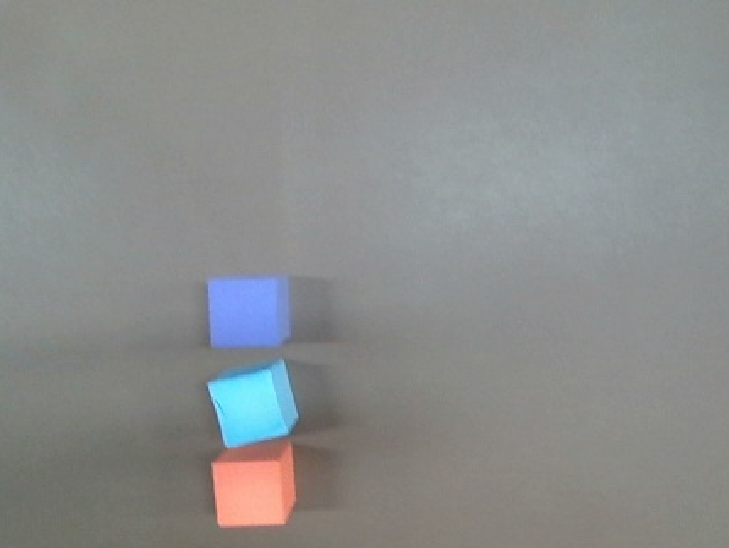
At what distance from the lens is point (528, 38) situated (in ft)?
1.982

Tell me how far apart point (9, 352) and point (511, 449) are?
0.504m

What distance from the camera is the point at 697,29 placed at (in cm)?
59.2

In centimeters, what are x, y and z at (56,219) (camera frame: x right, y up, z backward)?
(-29.2, 5.1, -64.7)

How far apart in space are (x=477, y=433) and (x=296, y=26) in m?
0.420

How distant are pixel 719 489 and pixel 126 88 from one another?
0.693 m

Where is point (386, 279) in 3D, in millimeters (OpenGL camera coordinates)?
(22, -6, -628)

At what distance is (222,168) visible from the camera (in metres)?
0.633

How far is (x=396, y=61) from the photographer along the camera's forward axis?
61.5cm

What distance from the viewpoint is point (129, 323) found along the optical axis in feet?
2.131

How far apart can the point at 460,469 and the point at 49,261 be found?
44.8 centimetres

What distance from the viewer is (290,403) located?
62.3cm

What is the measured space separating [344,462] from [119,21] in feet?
1.526

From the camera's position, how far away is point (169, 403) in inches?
25.68

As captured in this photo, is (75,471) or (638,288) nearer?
(638,288)

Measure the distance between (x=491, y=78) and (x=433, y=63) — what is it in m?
0.054

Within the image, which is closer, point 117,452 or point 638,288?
point 638,288

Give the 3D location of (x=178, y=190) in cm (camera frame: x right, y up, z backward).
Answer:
(-17.4, 7.8, -63.7)

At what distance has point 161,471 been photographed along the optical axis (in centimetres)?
65.8

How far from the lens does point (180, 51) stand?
62.9cm
